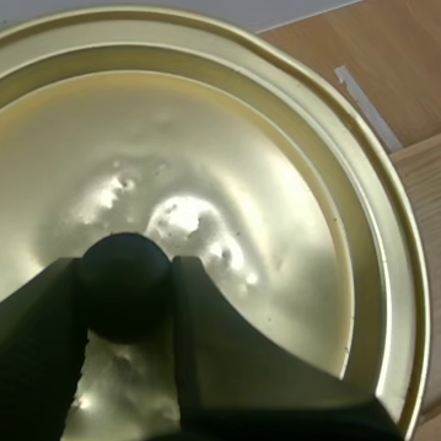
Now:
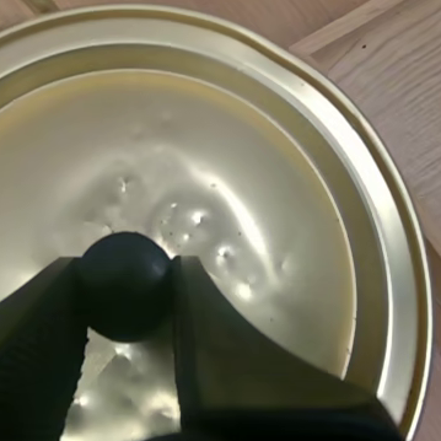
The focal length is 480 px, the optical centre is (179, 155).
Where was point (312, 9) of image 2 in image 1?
hidden
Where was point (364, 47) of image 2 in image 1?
hidden
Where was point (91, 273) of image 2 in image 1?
on the gripper
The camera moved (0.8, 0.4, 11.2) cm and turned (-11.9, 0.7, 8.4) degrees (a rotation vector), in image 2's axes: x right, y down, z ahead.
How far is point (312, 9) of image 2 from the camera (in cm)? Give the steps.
Same point in image 1: hidden, so can't triangulate
Estimated depth ≈ 24.4 cm
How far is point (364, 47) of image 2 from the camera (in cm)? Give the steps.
Same point in image 1: hidden, so can't triangulate
Estimated depth ≈ 23.1 cm
